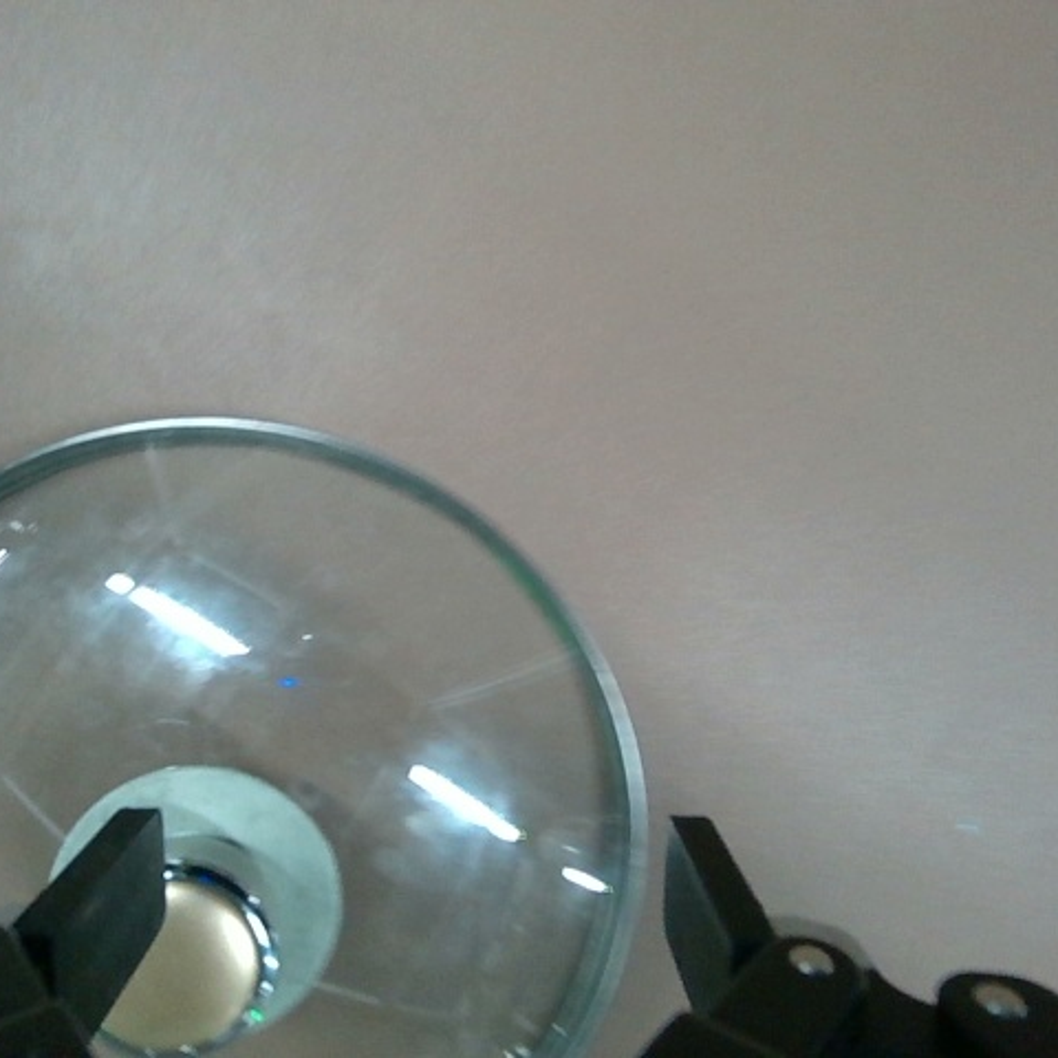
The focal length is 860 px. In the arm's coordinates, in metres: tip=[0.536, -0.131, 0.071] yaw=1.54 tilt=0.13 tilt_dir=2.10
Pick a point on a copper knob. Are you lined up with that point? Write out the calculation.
Copper knob: at (188, 955)
Spot straight below the gripper: (403, 750)
Gap right in the image ~ -0.048 m
Gap up in the image ~ -0.027 m
Image right, in the arm's axes = (cos(yaw), sin(yaw)) = (cos(1.54), sin(1.54)) = (0.031, 1.000)
Image up, in the arm's axes = (-sin(yaw), cos(yaw)) = (-1.000, 0.031)
Move = gap right * image right + gap up * image up = -0.048 * (0.031, 1.000) + (-0.027) * (-1.000, 0.031) = (0.026, -0.049) m
Target = tip + move = (0.536, -0.131) + (0.026, -0.049) = (0.562, -0.180) m
Length of the move = sqrt(0.026**2 + (-0.049)**2) = 0.055 m
Lined up (within 0.02 m)? 0.055 >= 0.02, so no
